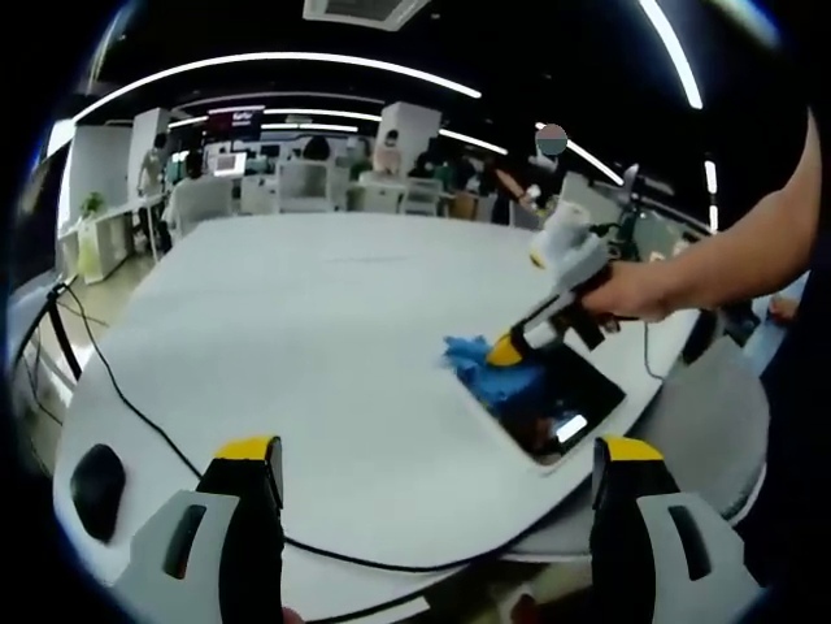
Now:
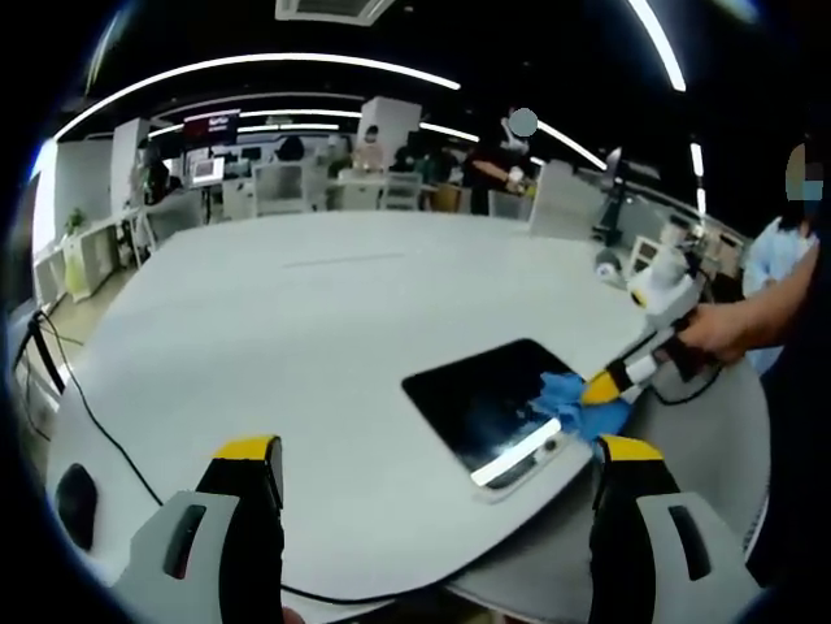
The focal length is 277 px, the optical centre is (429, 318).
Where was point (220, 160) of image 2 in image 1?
[242, 155]
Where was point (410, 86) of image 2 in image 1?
[431, 92]
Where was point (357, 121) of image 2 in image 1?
[377, 124]
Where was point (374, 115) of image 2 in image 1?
[395, 119]
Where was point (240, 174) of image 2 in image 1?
[259, 171]
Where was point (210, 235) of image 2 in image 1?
[236, 227]
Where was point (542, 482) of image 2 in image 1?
[576, 463]
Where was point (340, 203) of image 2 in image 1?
[361, 205]
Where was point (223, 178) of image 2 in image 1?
[244, 173]
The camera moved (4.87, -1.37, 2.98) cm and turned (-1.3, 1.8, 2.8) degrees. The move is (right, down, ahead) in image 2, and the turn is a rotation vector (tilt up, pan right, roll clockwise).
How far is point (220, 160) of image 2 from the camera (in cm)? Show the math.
Same point in image 1: (242, 155)
Lens distortion: too large to triangulate
Depth ≈ 189.9 cm
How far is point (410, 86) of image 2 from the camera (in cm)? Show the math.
Same point in image 1: (431, 92)
Lens distortion: too large to triangulate
Depth ≈ 263.7 cm
